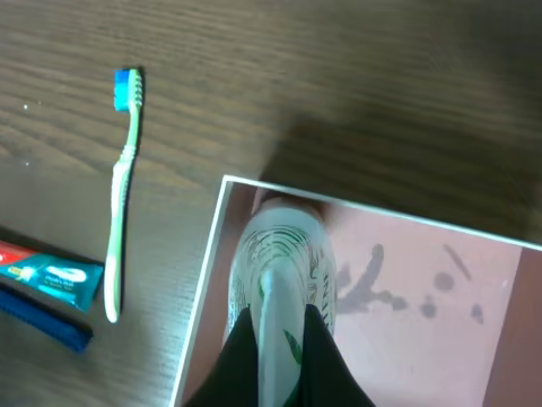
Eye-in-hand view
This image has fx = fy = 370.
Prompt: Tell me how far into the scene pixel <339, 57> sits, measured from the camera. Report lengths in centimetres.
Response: 25.8

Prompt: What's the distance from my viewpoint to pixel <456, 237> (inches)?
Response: 9.7

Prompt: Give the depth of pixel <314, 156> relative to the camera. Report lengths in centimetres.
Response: 26.1

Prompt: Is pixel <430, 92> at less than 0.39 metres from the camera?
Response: Yes

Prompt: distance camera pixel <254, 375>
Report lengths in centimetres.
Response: 6.8

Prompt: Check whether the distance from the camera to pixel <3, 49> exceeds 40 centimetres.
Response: No

